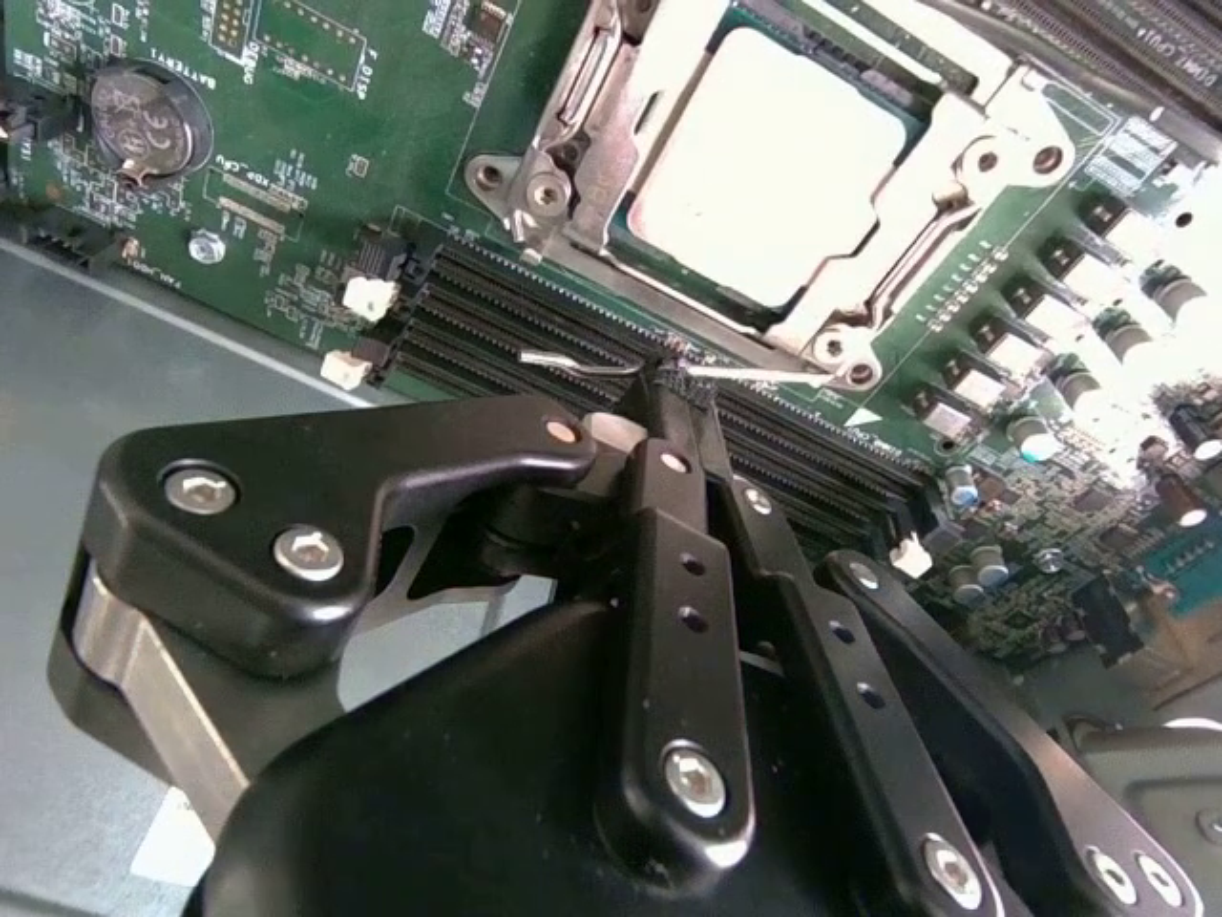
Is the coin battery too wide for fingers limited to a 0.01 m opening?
Yes
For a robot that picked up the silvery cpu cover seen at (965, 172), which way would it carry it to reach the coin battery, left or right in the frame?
left
